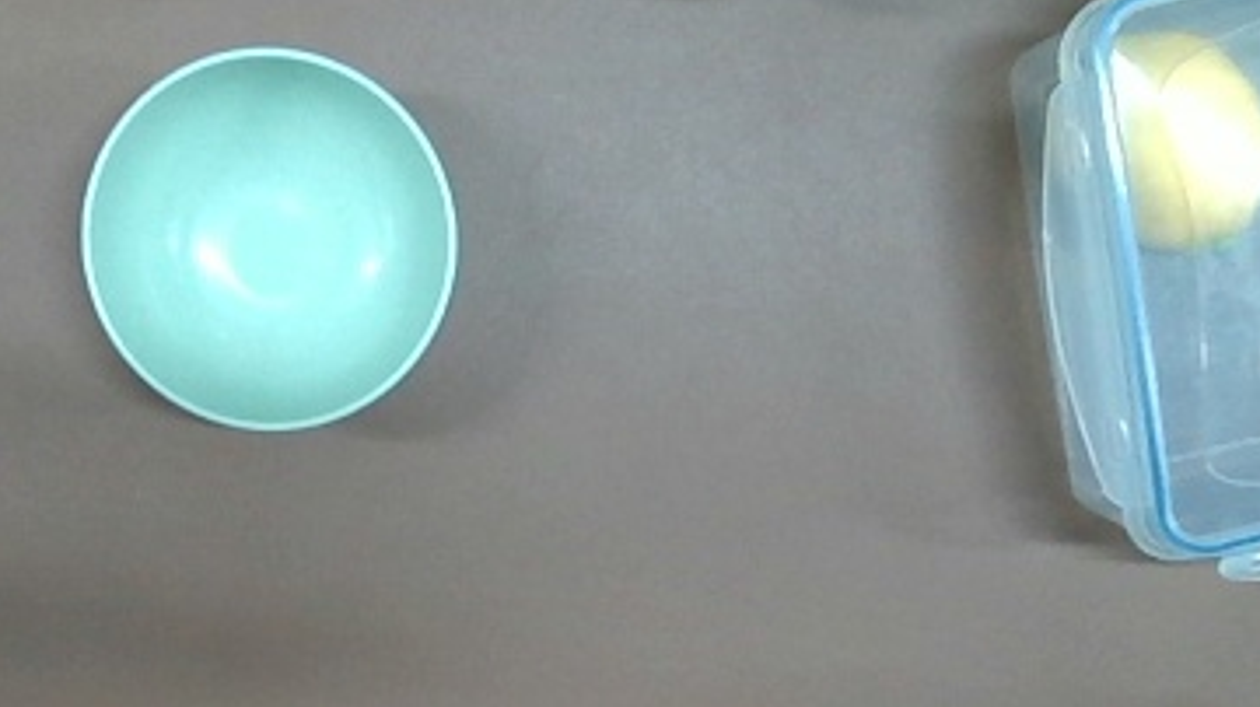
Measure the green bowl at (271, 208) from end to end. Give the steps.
Real span: about 13.5 cm
Opposite edges: (271, 50), (271, 428)
Span in the image = 428 - 50 = 378 px
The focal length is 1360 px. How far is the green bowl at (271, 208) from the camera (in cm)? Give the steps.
Distance = focal length * real span / span in the image = 1360 * 13.5 / 378 = 48.6 cm
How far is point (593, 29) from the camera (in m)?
0.525
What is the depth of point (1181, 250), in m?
0.493
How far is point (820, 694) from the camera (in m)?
0.578
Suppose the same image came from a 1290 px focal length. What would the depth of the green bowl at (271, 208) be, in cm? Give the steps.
Distance = focal length * real span / span in the image = 1290 * 13.5 / 378 = 46.1 cm
